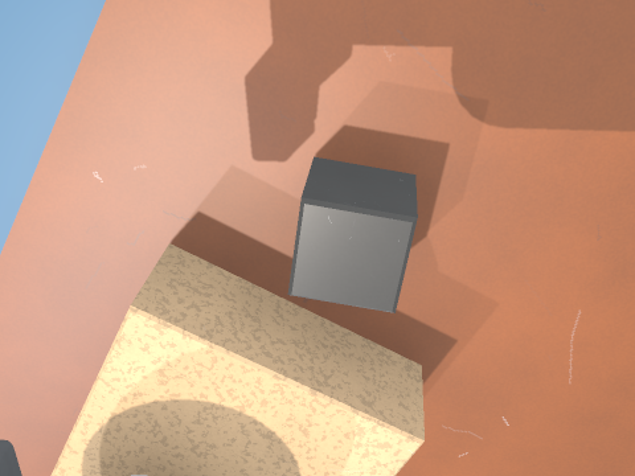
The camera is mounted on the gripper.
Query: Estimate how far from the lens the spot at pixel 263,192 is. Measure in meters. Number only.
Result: 0.173
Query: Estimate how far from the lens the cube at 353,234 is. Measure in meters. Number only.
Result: 0.147
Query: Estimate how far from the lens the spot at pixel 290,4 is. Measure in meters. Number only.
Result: 0.150
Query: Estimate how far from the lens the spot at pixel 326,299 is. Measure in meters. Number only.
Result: 0.156
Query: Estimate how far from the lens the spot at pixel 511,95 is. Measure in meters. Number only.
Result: 0.154
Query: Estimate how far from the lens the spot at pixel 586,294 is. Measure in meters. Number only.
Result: 0.177
